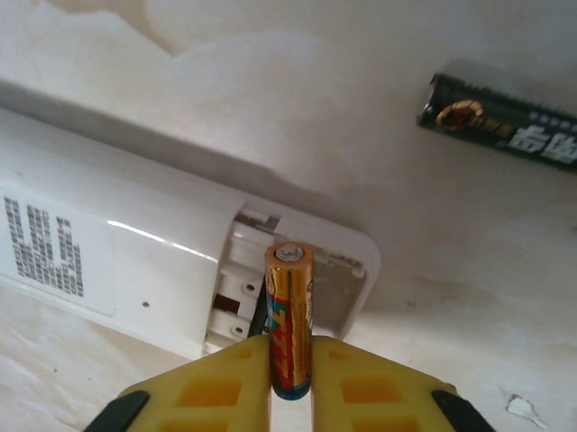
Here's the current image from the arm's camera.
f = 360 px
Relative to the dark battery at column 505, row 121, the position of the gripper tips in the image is lower.
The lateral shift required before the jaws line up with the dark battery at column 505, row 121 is 4 centimeters to the right.
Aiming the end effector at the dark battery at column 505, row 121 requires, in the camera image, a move up.
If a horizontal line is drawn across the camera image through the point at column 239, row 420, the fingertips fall above it.
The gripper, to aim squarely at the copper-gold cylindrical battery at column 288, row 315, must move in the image up.
